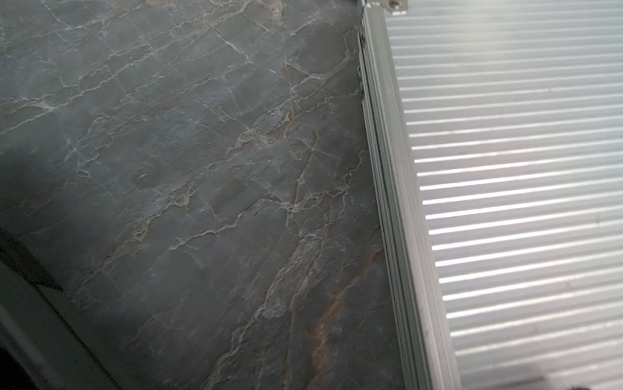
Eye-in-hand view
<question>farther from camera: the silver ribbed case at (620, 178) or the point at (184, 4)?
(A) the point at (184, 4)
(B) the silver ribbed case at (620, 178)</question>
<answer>(A)</answer>
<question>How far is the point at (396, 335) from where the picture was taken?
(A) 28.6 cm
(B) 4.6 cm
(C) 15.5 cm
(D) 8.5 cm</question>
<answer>(C)</answer>
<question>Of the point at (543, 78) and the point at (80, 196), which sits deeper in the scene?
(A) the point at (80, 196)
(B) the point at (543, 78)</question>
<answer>(A)</answer>
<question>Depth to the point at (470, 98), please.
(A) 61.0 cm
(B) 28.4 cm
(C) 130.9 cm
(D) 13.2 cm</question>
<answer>(D)</answer>
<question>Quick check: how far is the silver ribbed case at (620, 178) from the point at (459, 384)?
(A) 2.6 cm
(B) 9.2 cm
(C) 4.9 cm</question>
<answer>(B)</answer>
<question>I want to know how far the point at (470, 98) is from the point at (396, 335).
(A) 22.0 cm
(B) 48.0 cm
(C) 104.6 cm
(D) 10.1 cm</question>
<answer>(D)</answer>
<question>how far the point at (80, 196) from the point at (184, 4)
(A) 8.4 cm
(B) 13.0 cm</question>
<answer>(B)</answer>
